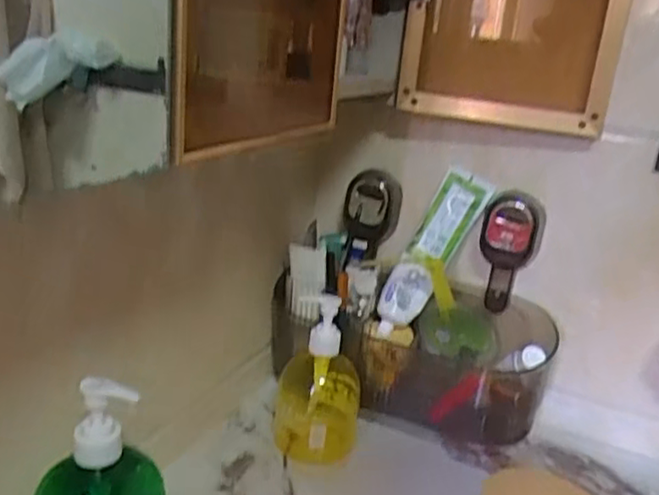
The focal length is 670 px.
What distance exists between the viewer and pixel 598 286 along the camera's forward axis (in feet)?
2.31

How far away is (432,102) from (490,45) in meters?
1.35

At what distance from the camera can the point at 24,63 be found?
3.162 ft

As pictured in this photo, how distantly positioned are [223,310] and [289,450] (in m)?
0.28

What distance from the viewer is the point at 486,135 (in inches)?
27.46

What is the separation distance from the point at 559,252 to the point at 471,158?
136 mm

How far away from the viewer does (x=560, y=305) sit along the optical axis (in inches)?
28.29

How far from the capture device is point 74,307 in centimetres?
79.6

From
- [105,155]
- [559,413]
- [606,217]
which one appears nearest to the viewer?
[606,217]

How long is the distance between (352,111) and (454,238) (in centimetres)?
18.0

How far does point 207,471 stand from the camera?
645mm

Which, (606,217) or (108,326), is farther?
(108,326)

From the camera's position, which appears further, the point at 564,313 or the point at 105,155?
the point at 105,155

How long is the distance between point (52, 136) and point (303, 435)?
28.33 inches

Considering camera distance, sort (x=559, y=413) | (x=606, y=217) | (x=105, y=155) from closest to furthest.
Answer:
1. (x=606, y=217)
2. (x=559, y=413)
3. (x=105, y=155)

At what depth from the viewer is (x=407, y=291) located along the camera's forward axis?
733mm

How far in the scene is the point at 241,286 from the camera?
35.74 inches

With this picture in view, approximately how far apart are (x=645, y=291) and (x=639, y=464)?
0.19 meters

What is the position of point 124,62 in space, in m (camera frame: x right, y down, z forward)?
(-0.275, -0.248, 0.895)

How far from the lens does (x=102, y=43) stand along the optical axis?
0.89 m

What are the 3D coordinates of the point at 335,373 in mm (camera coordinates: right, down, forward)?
(7, 134, 713)

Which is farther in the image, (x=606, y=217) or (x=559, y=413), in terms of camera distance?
(x=559, y=413)

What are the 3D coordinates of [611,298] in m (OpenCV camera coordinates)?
(0.297, 0.054, 0.705)
